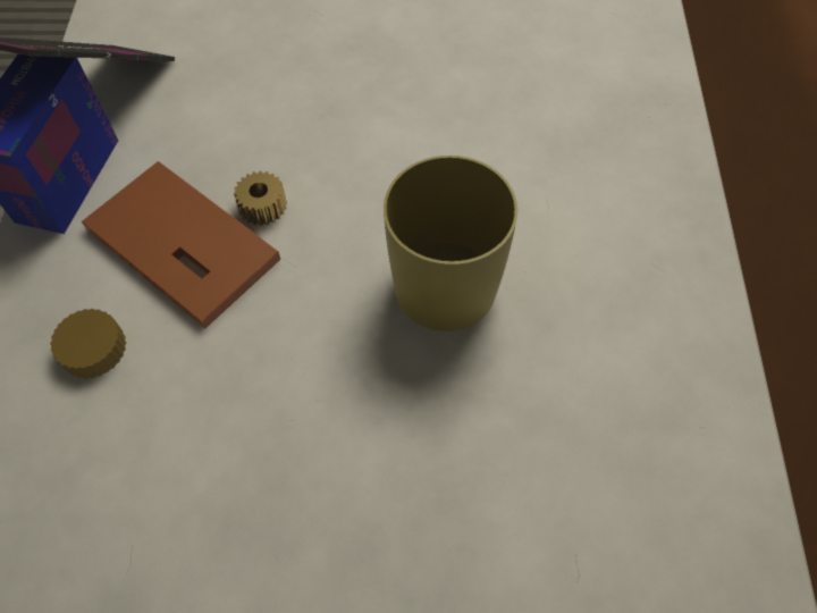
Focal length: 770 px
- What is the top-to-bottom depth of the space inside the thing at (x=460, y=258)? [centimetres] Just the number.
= 9.4
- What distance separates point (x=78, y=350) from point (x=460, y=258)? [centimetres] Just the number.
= 28.1
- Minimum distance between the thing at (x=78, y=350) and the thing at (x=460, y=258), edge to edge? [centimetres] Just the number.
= 19.6
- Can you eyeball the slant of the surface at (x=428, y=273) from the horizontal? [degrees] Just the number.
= 89
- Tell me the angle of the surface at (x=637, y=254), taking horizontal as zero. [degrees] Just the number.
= 0
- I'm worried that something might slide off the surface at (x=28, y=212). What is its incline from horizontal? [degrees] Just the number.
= 90
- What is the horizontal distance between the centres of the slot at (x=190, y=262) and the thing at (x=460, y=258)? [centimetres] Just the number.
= 19.1
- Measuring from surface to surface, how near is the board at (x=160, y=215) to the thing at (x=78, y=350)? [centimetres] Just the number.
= 3.9
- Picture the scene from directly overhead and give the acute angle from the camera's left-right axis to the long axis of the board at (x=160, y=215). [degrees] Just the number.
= 40
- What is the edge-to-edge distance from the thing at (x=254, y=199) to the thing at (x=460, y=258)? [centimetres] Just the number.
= 10.4
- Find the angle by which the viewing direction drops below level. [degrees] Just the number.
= 61
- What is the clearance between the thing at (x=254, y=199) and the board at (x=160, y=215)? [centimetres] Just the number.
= 0.8
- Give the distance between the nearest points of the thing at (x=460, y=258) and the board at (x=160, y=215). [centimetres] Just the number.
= 8.9
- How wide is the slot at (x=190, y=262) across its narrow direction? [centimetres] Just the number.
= 0.9
